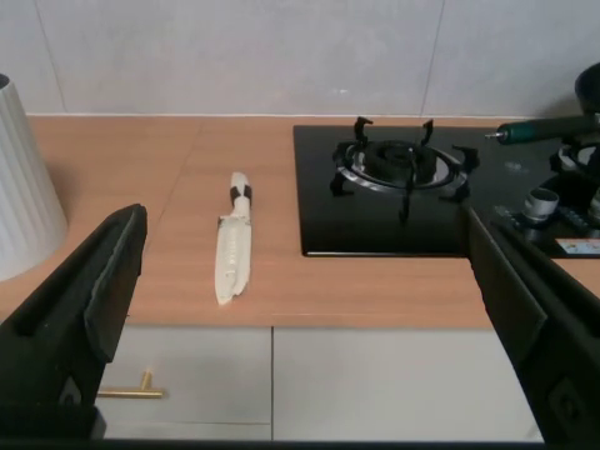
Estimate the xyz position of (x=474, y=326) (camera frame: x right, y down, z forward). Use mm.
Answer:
(190, 112, 459)

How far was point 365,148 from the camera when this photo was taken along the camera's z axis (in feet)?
2.420

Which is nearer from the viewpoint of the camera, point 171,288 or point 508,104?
point 171,288

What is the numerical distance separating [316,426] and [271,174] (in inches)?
15.87

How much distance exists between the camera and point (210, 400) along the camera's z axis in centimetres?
56.3

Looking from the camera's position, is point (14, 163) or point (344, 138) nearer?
point (14, 163)

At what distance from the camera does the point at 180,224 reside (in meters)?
0.546

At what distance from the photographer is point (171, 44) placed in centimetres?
81.4

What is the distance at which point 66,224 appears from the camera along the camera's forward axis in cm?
52.5

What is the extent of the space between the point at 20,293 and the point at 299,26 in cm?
68.4

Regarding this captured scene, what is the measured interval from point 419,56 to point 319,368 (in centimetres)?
67.8

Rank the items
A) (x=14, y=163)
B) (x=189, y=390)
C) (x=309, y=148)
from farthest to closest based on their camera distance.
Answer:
(x=309, y=148) > (x=189, y=390) > (x=14, y=163)

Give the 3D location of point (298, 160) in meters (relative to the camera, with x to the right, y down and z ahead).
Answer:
(-0.004, -0.112, 0.713)

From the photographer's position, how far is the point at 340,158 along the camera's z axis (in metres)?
0.719

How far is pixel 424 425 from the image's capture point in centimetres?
65.5

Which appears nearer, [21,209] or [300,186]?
[21,209]

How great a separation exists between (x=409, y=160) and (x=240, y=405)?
0.464 meters

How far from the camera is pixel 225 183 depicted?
64.1 cm

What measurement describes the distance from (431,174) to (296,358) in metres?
0.373

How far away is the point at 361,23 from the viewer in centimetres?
82.3

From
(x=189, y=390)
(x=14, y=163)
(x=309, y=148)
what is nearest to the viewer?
(x=14, y=163)

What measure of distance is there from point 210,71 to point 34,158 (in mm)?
500

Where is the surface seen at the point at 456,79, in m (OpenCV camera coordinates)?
(0.341, -0.318, 0.910)
